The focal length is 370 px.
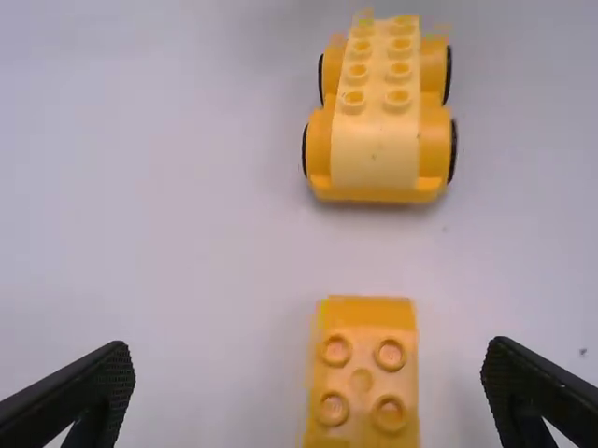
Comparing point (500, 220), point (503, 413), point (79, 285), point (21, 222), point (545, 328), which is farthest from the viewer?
point (21, 222)

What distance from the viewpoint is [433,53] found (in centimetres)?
15.6

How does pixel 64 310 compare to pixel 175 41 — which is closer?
pixel 64 310

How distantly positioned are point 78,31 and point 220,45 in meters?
0.142

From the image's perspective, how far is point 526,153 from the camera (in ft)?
0.526

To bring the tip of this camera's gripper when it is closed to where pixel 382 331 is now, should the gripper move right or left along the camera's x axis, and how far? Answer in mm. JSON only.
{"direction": "right", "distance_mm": 23}

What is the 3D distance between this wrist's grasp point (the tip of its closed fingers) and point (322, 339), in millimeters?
18

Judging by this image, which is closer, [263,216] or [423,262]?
[423,262]

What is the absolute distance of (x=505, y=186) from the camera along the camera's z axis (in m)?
0.154

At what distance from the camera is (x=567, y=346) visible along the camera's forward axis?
0.120m

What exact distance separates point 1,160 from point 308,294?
0.219 metres

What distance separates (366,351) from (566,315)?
0.241 feet

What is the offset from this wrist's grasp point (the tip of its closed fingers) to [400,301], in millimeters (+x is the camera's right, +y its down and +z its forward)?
(30, -10, 26)

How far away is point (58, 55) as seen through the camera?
280 millimetres

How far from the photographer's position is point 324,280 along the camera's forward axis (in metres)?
0.147

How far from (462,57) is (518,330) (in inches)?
5.87

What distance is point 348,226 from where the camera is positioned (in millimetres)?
158

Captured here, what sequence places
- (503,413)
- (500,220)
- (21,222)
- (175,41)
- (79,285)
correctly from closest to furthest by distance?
1. (503,413)
2. (500,220)
3. (79,285)
4. (21,222)
5. (175,41)

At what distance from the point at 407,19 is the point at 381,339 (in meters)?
0.138

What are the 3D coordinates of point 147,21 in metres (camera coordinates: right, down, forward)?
(-0.125, -0.161, 0.282)

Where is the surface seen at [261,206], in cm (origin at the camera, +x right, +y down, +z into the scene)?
(-2.1, -1.0, 17.1)

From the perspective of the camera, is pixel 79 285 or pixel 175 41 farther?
pixel 175 41

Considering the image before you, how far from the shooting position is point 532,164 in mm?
157

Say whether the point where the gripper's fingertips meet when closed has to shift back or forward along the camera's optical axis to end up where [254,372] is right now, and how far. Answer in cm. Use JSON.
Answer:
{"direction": "forward", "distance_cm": 3.9}

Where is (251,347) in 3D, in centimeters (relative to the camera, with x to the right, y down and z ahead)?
(-2.1, 4.6, 13.9)

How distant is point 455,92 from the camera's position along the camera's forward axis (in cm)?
18.6

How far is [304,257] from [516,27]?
7.07 inches
